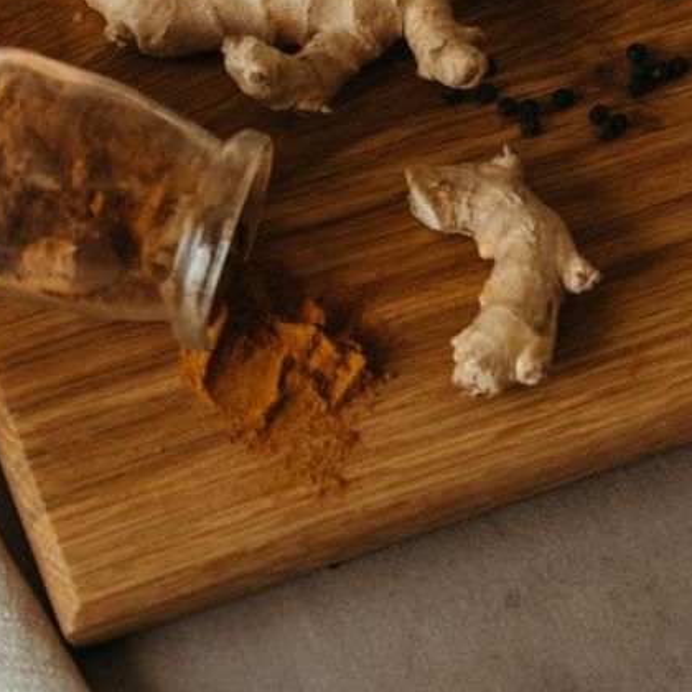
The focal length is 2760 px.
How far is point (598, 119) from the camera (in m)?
0.780
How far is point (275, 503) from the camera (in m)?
0.711
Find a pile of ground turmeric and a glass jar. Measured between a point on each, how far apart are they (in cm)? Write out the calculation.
Pile of ground turmeric: at (287, 374), depth ≈ 72.8 cm
Glass jar: at (83, 196), depth ≈ 70.8 cm
Offset across the image ≈ 7.2 cm
Depth offset = 72.8 − 70.8 = 2.0 cm
Distance = √(offset across the image² + depth offset²) = √(7.2² + 2.0²) = 7.5 cm
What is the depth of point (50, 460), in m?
0.718
